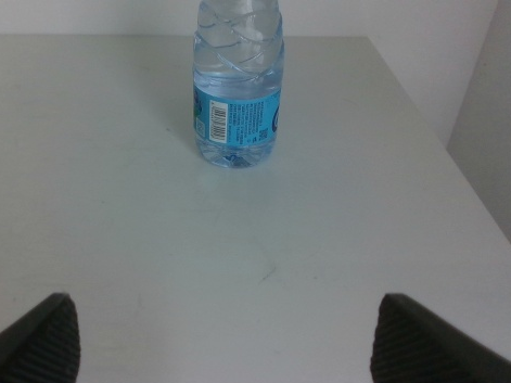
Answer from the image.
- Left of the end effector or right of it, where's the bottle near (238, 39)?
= right
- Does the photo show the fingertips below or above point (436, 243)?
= below
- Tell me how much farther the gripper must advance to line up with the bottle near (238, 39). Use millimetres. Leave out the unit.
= 234
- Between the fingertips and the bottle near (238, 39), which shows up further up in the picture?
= the bottle near (238, 39)
